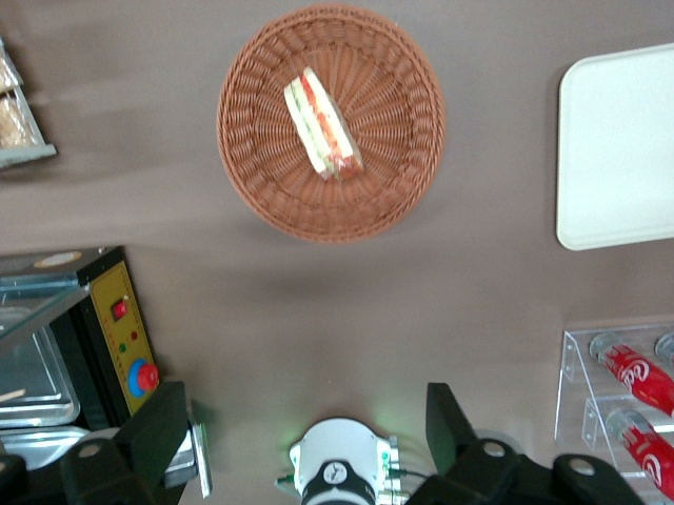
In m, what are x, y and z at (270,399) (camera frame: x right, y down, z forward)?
(-0.126, 0.256, 0.738)

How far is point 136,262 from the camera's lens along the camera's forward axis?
2.141 feet

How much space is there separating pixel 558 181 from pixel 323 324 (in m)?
0.419

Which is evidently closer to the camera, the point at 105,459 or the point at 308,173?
the point at 105,459

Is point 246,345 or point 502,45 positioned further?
point 246,345

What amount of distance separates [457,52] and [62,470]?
587 millimetres

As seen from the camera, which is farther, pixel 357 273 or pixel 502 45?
pixel 357 273

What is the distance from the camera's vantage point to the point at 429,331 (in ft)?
2.234

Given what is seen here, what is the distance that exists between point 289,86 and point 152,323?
0.449 meters

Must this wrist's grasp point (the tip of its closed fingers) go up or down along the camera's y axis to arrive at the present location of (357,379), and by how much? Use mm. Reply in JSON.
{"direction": "down", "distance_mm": 161}

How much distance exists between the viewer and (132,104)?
570 millimetres

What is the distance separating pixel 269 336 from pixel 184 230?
8.69 inches

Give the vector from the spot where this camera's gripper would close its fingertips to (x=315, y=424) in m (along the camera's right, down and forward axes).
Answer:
(-0.033, 0.253, 0.584)

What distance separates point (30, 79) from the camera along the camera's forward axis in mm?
562

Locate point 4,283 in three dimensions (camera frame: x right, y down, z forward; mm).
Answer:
(-441, 33, 535)

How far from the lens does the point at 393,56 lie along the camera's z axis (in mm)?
508

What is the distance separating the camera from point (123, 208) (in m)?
0.622

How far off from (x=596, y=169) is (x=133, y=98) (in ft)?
2.174

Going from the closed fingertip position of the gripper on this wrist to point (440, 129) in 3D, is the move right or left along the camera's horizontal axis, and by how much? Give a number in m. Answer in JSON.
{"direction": "right", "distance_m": 0.140}

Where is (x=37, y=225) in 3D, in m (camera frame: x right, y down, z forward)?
(-0.474, -0.051, 0.636)

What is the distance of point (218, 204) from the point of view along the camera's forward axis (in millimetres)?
615

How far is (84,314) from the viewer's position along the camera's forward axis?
1.786 feet

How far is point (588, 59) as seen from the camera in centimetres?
53.1

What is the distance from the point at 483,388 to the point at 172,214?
598mm

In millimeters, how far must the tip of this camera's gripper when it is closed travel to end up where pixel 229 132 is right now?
447

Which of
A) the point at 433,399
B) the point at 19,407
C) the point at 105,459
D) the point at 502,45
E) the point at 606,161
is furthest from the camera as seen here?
the point at 19,407

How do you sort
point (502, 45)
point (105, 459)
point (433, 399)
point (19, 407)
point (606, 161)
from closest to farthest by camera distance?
point (105, 459)
point (433, 399)
point (502, 45)
point (606, 161)
point (19, 407)
